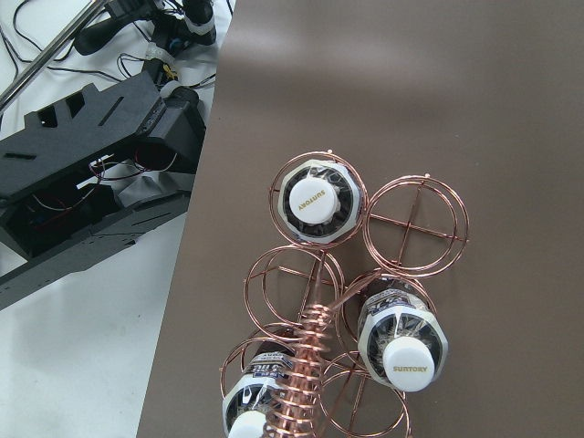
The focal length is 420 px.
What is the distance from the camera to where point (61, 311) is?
657 millimetres

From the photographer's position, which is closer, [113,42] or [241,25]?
[241,25]

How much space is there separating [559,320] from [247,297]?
336mm

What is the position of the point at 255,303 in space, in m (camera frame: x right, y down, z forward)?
(-0.043, 0.097, 0.501)

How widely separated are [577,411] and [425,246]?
22.5cm

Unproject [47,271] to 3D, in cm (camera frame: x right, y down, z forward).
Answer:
(-32.2, 6.6, 55.8)

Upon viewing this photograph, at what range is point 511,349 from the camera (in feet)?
1.46

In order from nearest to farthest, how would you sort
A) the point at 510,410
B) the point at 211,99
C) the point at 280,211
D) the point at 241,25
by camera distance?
the point at 280,211 < the point at 510,410 < the point at 241,25 < the point at 211,99

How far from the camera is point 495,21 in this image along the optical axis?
45.1 centimetres

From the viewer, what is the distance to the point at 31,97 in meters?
0.69

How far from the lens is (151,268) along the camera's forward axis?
630 mm

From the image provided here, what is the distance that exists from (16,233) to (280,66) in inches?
14.53

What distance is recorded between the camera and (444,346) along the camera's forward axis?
293mm

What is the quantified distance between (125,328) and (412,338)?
0.49m

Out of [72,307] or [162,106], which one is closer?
[162,106]

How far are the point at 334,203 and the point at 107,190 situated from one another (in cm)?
46.3

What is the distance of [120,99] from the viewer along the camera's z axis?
53.1 centimetres

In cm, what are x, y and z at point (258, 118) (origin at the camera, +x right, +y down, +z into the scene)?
(-4.0, -12.3, 50.3)

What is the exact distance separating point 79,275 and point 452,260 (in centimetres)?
53.9

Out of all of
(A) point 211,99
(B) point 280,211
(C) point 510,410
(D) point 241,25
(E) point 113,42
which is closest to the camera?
(B) point 280,211

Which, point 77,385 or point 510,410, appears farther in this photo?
point 77,385

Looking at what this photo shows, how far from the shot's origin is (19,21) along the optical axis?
701 mm

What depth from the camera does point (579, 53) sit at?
0.43 meters
